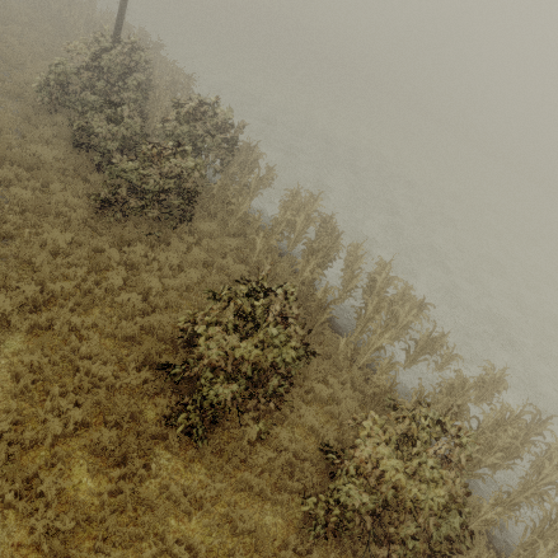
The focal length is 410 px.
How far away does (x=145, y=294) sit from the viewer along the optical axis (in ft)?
33.9

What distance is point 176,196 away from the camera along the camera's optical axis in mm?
14145

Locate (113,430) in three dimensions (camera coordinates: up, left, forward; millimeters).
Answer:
(-2568, 2802, 7555)

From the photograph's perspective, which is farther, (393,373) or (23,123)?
(23,123)

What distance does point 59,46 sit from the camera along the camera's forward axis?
22669 millimetres

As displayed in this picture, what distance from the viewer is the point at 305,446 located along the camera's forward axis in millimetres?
8863

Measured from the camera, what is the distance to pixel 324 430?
9.05 metres

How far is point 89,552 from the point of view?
6.49 m

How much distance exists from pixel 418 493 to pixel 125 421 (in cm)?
516

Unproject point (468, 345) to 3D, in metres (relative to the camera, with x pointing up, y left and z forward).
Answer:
(-2.47, -7.21, 15.01)

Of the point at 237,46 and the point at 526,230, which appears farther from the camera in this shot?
the point at 237,46

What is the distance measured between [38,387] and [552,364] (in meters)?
17.9

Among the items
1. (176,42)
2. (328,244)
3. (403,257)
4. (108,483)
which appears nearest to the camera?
(108,483)

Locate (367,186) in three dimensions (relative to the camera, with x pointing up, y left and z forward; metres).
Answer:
(6.06, -5.81, 25.49)

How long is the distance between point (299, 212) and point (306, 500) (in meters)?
10.7

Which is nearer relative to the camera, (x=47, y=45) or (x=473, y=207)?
(x=47, y=45)

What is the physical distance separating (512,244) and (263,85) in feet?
87.4

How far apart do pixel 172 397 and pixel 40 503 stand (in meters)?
2.47

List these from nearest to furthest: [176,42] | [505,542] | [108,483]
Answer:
[108,483], [505,542], [176,42]

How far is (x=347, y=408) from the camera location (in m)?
9.95

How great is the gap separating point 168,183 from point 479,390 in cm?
1124
